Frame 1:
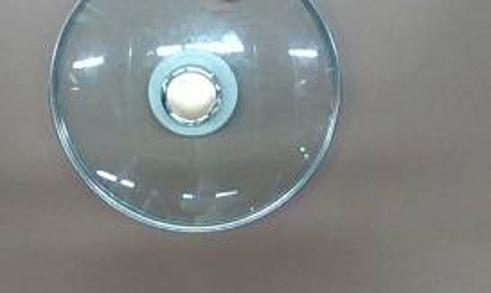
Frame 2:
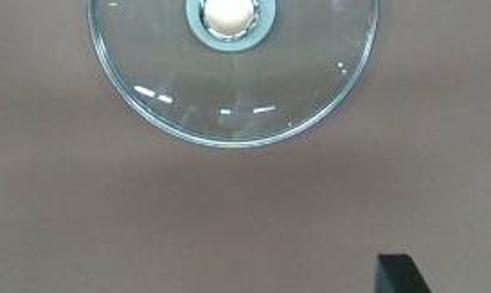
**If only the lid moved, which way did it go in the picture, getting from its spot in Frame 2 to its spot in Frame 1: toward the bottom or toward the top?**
toward the bottom

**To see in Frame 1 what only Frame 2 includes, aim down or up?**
down

